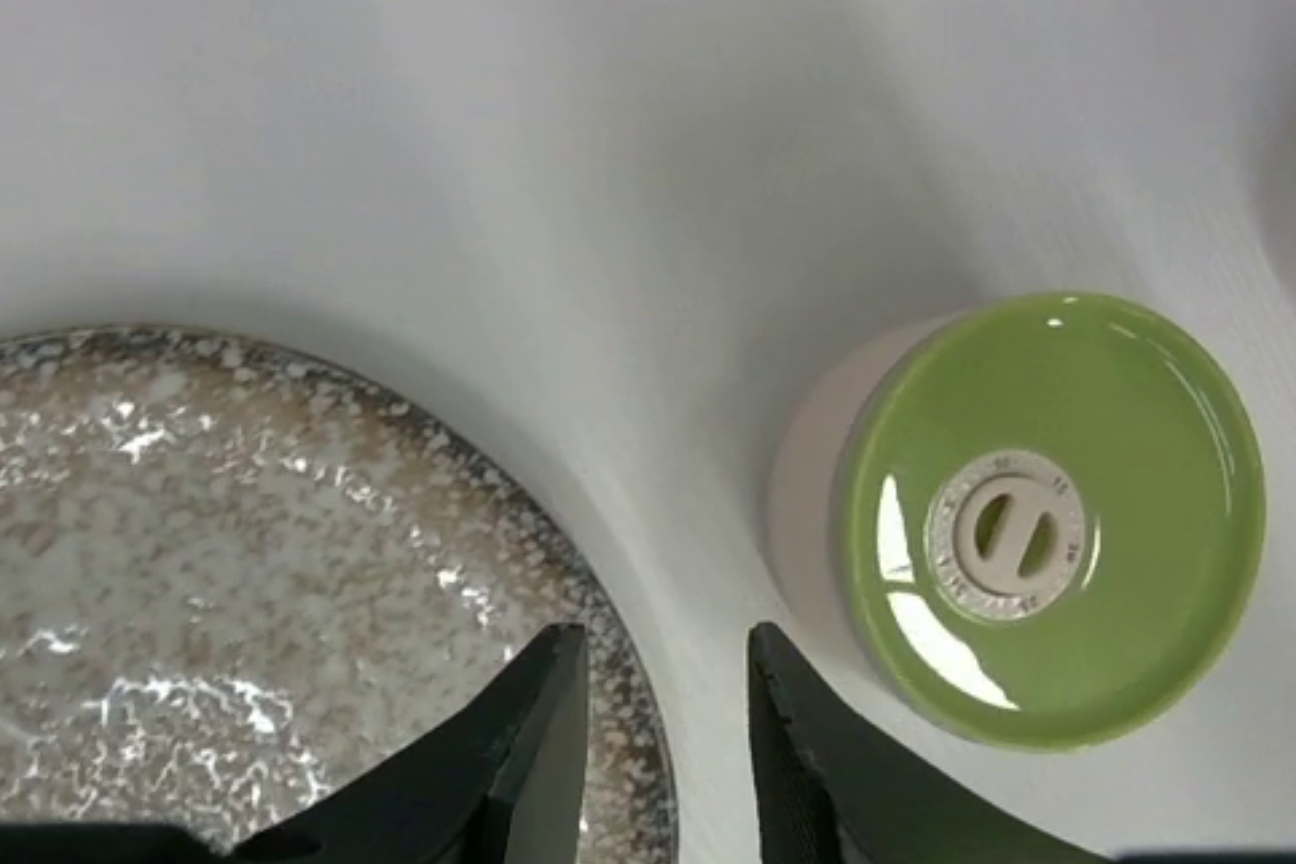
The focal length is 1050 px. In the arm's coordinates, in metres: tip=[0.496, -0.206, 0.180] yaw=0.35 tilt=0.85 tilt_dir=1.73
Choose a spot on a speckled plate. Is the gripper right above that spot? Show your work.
Speckled plate: pixel (122, 570)
Where the gripper would land: (564, 563)
Gap right in the image ≈ -0.115 m
Gap up in the image ≈ 0.000 m
Image right, in the arm's axes = (cos(yaw), sin(yaw)) = (cos(0.35), sin(0.35)) = (0.939, 0.343)
Image up, in the arm's axes = (-sin(yaw), cos(yaw)) = (-0.343, 0.939)
Move = gap right * image right + gap up * image up = -0.115 * (0.939, 0.343) + 0.000 * (-0.343, 0.939) = (-0.108, -0.039) m
Target = tip + move = (0.496, -0.206) + (-0.108, -0.039) = (0.388, -0.245) m
Distance to move = sqrt((-0.108)^2 + (-0.039)^2) = 0.115 m
Lined up (within 0.02 m)? 0.115 >= 0.02, so no
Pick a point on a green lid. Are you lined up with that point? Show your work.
Green lid: pixel (1053, 476)
Where the gripper would land: (564, 563)
Gap right in the image ≈ 0.117 m
Gap up in the image ≈ 0.022 m
Image right, in the arm's axes = (cos(yaw), sin(yaw)) = (cos(0.35), sin(0.35)) = (0.939, 0.343)
Image up, in the arm's axes = (-sin(yaw), cos(yaw)) = (-0.343, 0.939)
Move = gap right * image right + gap up * image up = 0.117 * (0.939, 0.343) + 0.022 * (-0.343, 0.939) = (0.102, 0.061) m
Target = tip + move = (0.496, -0.206) + (0.102, 0.061) = (0.598, -0.145) m
Distance to move = sqrt(0.102^2 + 0.061^2) = 0.119 m
Lined up (within 0.02 m)? 0.119 >= 0.02, so no
